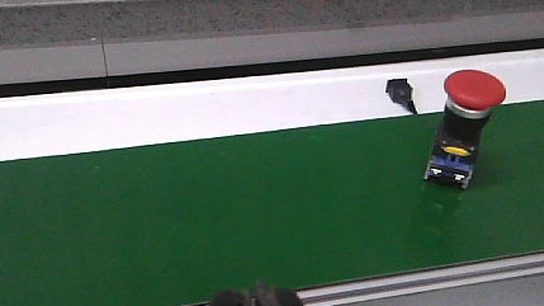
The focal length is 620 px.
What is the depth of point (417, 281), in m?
0.384
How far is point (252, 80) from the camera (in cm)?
65.0
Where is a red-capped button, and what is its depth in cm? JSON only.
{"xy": [473, 89], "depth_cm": 39.1}
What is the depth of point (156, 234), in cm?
39.7
